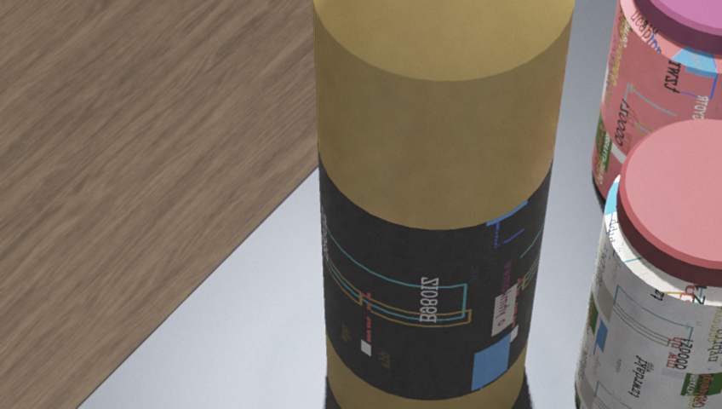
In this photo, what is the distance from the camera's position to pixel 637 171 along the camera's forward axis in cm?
60.1

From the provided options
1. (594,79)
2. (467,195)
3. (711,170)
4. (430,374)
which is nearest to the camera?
(467,195)

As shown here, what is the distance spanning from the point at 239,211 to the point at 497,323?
4.131 feet

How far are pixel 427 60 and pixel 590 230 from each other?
0.28m

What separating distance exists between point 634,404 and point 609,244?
0.265ft

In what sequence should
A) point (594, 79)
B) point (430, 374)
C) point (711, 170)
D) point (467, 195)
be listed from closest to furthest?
point (467, 195) < point (711, 170) < point (430, 374) < point (594, 79)

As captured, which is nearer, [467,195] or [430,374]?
[467,195]

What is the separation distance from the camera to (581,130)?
80.6 cm

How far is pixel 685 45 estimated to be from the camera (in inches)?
26.27

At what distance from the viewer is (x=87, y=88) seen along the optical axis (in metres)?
2.00

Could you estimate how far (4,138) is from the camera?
1.95m

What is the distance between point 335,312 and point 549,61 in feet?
0.56

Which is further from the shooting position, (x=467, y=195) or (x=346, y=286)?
(x=346, y=286)

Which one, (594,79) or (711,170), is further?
(594,79)

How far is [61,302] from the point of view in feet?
5.90

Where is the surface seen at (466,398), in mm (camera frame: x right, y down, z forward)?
(43, 80, 667)

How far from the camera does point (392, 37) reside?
51.0 centimetres

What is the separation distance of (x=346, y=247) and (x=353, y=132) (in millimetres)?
70

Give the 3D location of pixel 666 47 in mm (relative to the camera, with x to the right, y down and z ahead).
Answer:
(127, -65, 673)

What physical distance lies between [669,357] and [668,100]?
12.6 centimetres

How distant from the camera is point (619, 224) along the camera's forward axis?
23.86 inches

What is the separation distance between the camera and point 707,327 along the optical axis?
599 mm

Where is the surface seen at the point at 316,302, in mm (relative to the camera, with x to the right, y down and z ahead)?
(-21, 45, 742)
